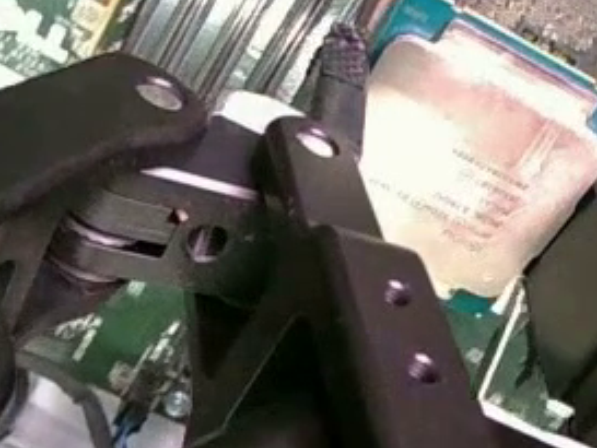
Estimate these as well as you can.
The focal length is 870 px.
Can you tell me whether the cpu at pixel [475, 193] or point [73, 283] is closer to the camera? Use a full sentence.
Of the cpu at pixel [475, 193] and point [73, 283], nearest the camera position is point [73, 283].
What depth would a depth sensor at the camera report for point [261, 215]? Round it. Use a full sentence.
Point [261, 215] sits 11cm from the camera.
i need the depth for point [569, 226]
Round it. Use a full sentence.
The camera's distance to point [569, 226] comes out to 15cm.
Which lies at the greater depth: point [64, 14] or point [377, 134]? Use a full sentence.
In terms of distance to the camera, between point [64, 14] and point [377, 134] the larger belongs to point [64, 14].
Which one's nearer, point [392, 36] or point [574, 31]? Use a full sentence.
Measured from the camera, the closer of point [392, 36] and point [574, 31] is point [392, 36].
